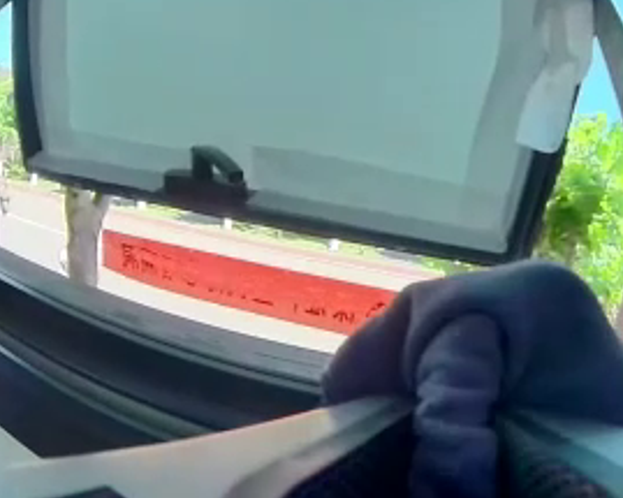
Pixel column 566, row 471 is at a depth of 53 mm.
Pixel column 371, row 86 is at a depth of 355 mm.
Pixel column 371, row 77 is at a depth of 351 mm.
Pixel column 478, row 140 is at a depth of 332 mm.
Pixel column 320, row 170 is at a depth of 420 mm.
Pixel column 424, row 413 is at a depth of 92 mm.
